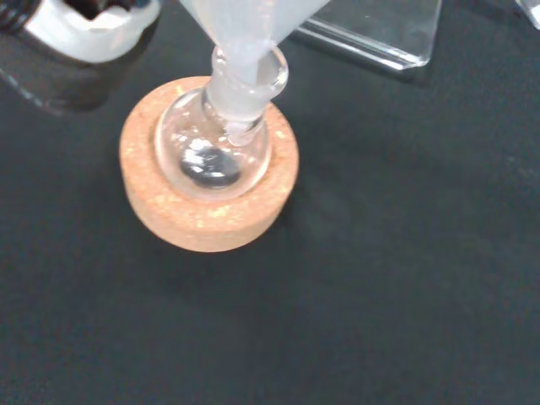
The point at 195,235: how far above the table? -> 0.8 inches
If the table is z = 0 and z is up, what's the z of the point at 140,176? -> 1.1 inches
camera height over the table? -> 9.1 inches
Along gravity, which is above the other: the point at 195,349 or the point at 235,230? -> The point at 235,230
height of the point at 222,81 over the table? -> 3.4 inches
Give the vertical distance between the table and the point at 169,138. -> 1.5 inches
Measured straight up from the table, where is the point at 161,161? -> 1.2 inches
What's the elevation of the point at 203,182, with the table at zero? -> 1.2 inches
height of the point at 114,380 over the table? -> 0.0 inches
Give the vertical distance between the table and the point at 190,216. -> 1.1 inches
